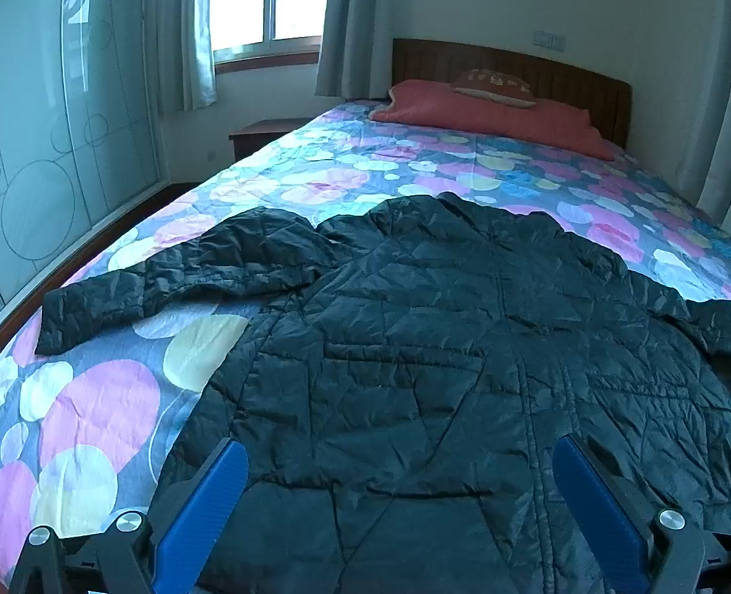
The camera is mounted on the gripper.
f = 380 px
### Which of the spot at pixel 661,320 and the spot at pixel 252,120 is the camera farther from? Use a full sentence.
Depth comparison of the spot at pixel 661,320 and the spot at pixel 252,120: the farther is the spot at pixel 252,120.

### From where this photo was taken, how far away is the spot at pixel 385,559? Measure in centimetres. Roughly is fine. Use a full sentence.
The camera is separated from the spot at pixel 385,559 by 18cm.

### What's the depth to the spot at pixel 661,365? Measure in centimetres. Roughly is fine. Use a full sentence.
The camera is separated from the spot at pixel 661,365 by 30cm.

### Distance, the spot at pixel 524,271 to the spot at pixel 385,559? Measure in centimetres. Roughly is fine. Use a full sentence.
The spot at pixel 524,271 and the spot at pixel 385,559 sit about 38cm from each other.

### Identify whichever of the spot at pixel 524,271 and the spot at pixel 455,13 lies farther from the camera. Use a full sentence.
Ranking the spot at pixel 524,271 and the spot at pixel 455,13 by depth, the farther comes out as the spot at pixel 455,13.

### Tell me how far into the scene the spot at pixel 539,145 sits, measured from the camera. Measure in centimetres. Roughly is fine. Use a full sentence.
Measured from the camera, the spot at pixel 539,145 is 125cm away.

